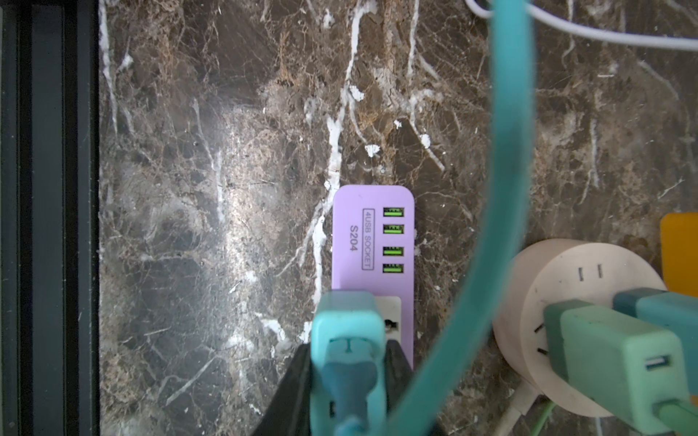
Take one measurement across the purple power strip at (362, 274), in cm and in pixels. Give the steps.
Real span ≈ 4.8 cm
Edge pixels: (331, 274), (413, 275)
Span in pixels = √((413 − 331)² + (275 − 274)²) = 82 px
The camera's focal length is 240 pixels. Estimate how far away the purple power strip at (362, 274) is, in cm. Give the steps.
Depth = focal length × real span ÷ span in pixels = 240 × 4.8 ÷ 82 = 14.0 cm
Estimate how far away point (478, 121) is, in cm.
17.8
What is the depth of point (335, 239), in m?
0.142
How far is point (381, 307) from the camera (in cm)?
14.3
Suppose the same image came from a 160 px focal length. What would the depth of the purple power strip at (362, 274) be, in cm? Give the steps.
Depth = focal length × real span ÷ span in pixels = 160 × 4.8 ÷ 82 = 9.4 cm
